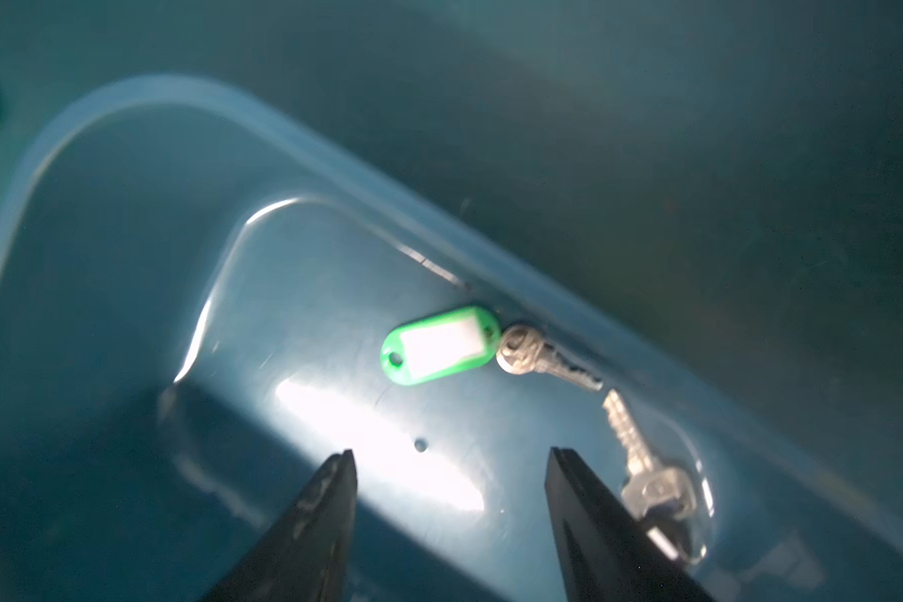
Should the gripper go up or down in the frame to retreat from the tag?
a) down
b) up
=> a) down
Is the green-tagged key at a distance of more than 3 inches from the gripper's fingertips, in a straight line?
a) Yes
b) No
=> b) No
